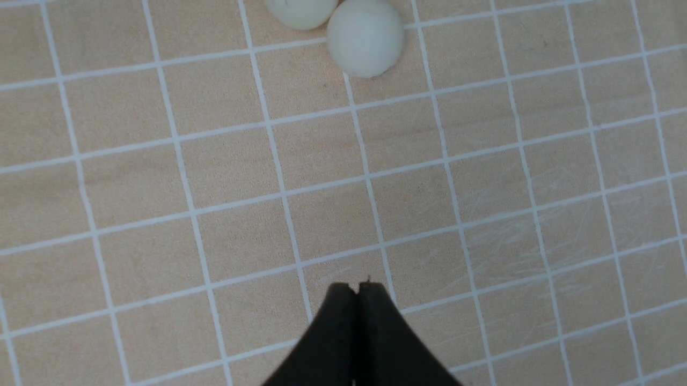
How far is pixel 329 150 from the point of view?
0.264 metres

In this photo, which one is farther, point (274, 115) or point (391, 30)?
point (274, 115)

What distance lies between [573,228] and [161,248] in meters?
0.234

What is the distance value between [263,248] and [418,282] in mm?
89

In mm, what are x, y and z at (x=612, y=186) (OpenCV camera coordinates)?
(162, -8, 297)

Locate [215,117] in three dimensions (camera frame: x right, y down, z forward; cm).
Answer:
(-6.8, -4.3, 25.3)

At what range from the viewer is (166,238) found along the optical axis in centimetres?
24.7

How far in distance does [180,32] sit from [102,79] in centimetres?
4.5

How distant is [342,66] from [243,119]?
2.31 inches

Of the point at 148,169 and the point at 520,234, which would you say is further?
the point at 520,234

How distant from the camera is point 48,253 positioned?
0.236 metres

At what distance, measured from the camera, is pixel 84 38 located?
0.793ft

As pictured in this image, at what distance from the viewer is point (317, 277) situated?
0.858 feet

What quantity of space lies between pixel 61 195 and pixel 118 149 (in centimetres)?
3.4

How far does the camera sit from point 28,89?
236mm

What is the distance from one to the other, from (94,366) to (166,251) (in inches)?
2.55

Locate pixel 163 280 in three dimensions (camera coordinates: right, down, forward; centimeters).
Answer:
(-9.2, 4.1, 24.6)

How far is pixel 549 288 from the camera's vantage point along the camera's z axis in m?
0.288

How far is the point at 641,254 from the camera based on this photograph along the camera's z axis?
0.301m

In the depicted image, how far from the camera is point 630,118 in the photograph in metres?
0.300
